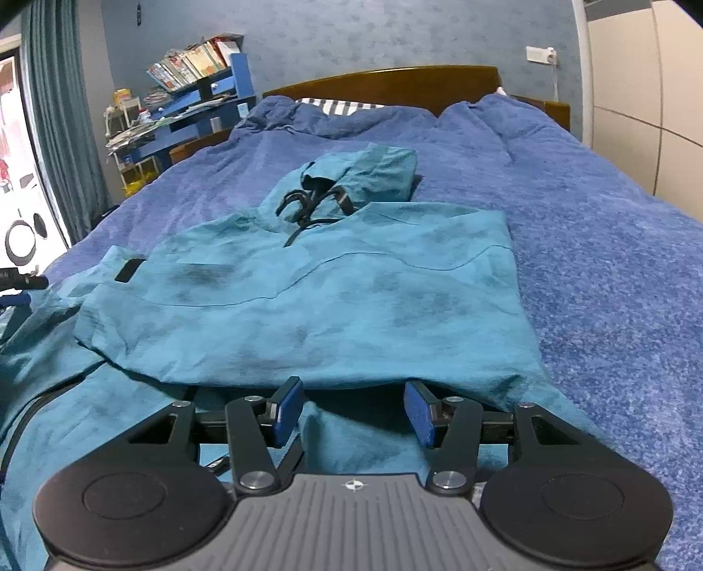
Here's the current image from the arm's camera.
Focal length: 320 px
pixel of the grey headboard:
Can't see any grey headboard
wooden headboard position in the image:
column 395, row 83
